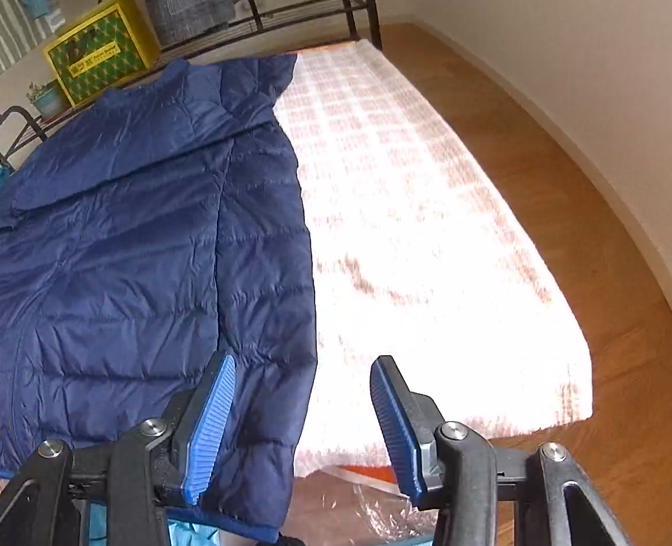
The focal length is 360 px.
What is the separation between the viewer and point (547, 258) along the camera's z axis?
0.635 m

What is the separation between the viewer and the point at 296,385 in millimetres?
213

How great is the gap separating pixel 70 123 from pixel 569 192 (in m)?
1.134

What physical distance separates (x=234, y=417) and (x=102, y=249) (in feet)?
0.737

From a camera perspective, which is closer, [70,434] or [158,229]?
[70,434]

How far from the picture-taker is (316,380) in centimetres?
23.3

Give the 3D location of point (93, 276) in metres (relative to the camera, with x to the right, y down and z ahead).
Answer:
(-0.219, 0.004, 0.272)

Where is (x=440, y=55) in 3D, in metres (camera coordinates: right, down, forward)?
(0.418, -0.814, 1.136)

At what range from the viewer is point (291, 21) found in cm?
90.1

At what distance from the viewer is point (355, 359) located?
0.795ft

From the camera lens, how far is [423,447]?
7.2cm

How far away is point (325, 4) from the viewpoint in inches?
41.92

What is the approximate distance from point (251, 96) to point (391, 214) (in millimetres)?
272

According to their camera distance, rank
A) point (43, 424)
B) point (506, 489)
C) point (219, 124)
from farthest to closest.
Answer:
point (219, 124), point (43, 424), point (506, 489)

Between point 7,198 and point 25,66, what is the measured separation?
1216mm

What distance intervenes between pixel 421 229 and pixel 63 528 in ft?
0.988

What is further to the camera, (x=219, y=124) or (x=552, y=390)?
(x=219, y=124)

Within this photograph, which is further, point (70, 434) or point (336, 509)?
point (336, 509)

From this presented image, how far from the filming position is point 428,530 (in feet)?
1.280

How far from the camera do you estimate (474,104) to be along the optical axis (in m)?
0.931

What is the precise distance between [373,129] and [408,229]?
0.160 meters

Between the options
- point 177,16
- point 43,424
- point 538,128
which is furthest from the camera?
point 538,128

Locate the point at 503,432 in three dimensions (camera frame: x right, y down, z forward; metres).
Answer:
(0.116, 0.107, 0.206)
